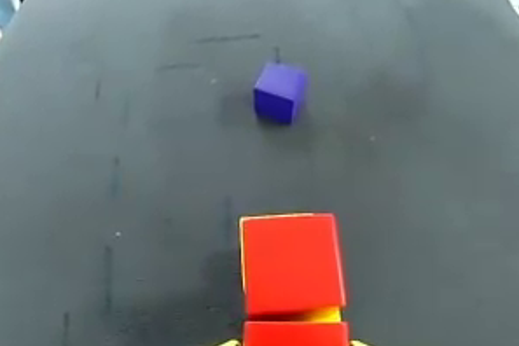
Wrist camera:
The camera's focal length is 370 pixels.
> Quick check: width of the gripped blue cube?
3.5 cm, roughly.
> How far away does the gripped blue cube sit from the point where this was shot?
Roughly 25.7 cm from the viewpoint.
